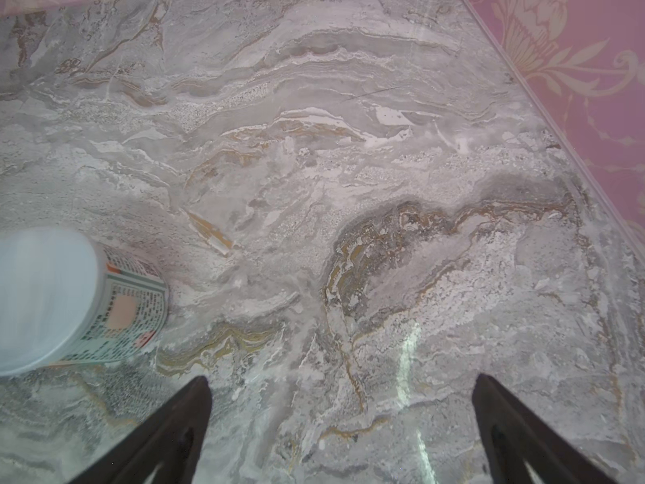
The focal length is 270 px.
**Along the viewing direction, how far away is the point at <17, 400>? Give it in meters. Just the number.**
0.191

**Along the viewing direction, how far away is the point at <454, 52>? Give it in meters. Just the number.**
0.278

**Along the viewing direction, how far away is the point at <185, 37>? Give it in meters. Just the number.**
0.299

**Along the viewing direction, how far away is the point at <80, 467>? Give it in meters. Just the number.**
0.178

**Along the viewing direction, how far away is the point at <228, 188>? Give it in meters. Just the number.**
0.236

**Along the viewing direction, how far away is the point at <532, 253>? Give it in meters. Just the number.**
0.205

